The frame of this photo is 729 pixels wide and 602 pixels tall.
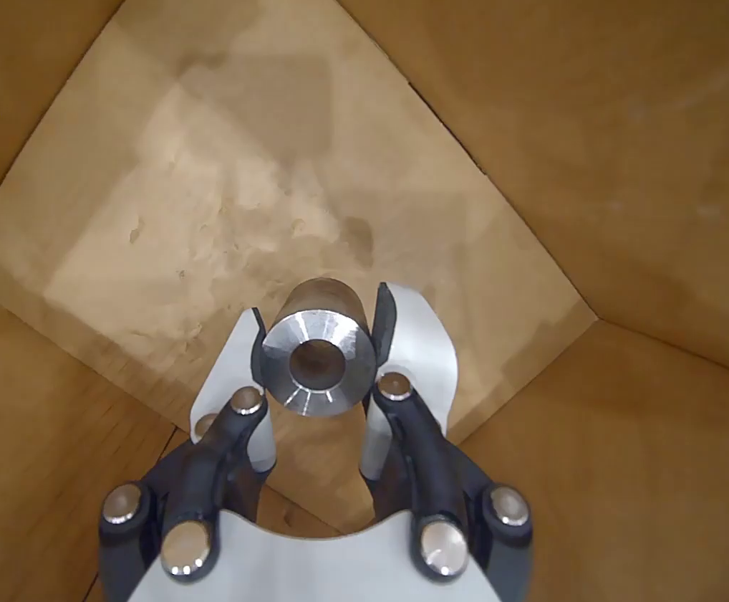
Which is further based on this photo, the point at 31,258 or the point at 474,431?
the point at 474,431

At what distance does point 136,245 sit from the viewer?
164 millimetres

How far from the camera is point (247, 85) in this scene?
0.502 feet

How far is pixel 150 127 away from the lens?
0.493 feet

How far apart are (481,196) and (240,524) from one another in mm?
178

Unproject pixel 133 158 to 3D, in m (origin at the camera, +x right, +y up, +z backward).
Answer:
(-0.111, 0.067, -0.153)

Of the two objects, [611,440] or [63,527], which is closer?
[63,527]

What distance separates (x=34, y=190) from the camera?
148 millimetres

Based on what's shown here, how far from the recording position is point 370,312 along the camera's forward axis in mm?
194

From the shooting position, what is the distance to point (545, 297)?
0.686 feet

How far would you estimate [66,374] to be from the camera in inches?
6.36

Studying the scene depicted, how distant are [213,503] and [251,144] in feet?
0.49

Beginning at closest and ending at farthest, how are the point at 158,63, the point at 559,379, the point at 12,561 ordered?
the point at 12,561
the point at 158,63
the point at 559,379

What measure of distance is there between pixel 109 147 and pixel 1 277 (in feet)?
0.29

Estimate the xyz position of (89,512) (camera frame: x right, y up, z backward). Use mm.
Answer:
(-110, -86, -126)

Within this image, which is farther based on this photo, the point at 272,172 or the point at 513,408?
the point at 513,408

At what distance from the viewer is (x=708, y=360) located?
0.511 ft

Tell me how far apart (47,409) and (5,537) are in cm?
5.8

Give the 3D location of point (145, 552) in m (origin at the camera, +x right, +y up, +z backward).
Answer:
(-0.041, -0.048, -0.061)

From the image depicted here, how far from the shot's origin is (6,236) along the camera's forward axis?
15.1cm

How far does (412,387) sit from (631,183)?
0.295 ft

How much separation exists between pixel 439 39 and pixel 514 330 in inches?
6.23

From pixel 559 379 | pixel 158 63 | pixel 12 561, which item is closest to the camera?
pixel 12 561
